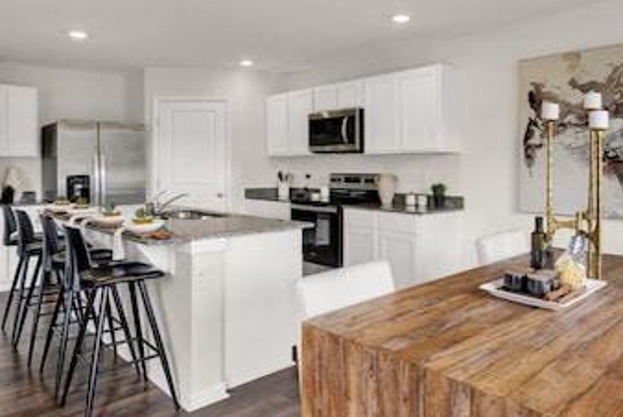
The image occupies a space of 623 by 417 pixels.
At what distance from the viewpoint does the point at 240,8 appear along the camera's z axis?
358 centimetres

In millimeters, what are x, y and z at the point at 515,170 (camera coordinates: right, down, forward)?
(1633, -307, 3861)

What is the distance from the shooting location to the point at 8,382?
3129 millimetres

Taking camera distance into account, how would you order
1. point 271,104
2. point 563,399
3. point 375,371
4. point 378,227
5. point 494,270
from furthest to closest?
point 271,104 > point 378,227 > point 494,270 > point 375,371 > point 563,399

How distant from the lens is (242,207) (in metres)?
6.12

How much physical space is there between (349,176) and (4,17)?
3.27m

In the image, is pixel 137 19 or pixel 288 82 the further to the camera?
pixel 288 82

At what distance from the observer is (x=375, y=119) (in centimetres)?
465

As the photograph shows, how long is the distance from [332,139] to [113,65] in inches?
107

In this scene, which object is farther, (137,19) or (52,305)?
(52,305)

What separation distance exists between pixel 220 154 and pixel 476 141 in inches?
122

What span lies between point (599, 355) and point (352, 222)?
3.37 metres

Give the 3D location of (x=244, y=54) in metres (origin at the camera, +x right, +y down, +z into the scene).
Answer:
(-0.68, -1.60, 5.13)

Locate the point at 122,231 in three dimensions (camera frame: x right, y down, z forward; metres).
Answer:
(-1.07, 0.12, 2.98)

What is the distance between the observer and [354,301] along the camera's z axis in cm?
188

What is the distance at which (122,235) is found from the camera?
3.09m

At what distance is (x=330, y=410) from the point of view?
58.7 inches

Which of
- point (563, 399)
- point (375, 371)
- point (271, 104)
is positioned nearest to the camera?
point (563, 399)

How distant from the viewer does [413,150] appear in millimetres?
4316

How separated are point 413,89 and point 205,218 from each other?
2.07 m

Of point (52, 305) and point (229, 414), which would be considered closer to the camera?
point (229, 414)

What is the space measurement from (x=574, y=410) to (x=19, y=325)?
3.99 meters

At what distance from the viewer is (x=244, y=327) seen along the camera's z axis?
305 centimetres
